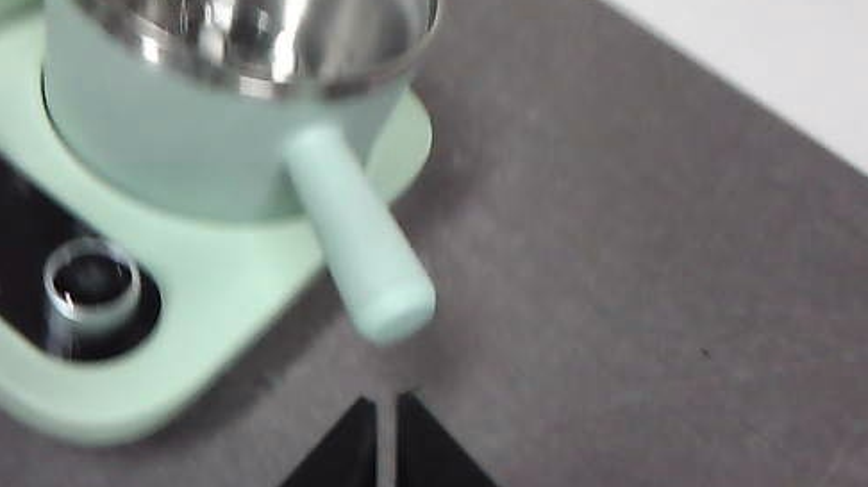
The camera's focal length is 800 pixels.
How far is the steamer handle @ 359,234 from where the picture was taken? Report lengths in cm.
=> 28.8
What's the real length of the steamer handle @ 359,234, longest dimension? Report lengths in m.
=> 0.088
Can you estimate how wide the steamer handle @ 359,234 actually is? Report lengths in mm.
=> 28
